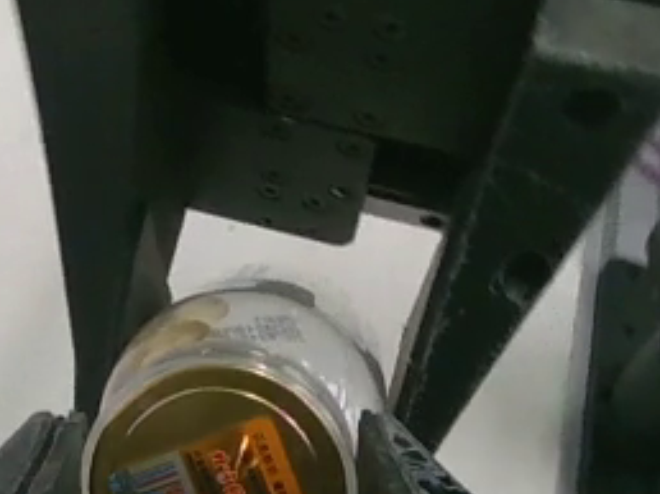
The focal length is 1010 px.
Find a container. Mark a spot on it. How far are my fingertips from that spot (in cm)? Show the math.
Where the fingertips would meet: at (226, 439), depth ≈ 14.9 cm
Container: at (221, 441), depth ≈ 13.9 cm
Forward = object depth - fingertip depth = 13.9 - 14.9 = -1.0 cm
Right of the fingertips ≈ -0.1 cm
Down from the fingertips ≈ -0.1 cm
Total distance = √(forward² + right² + down²) = √((-1.0)² + (-0.1)² + (-0.1)²) = 1.0 cm
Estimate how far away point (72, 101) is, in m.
0.161
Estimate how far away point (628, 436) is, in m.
0.449
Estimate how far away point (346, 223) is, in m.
0.213
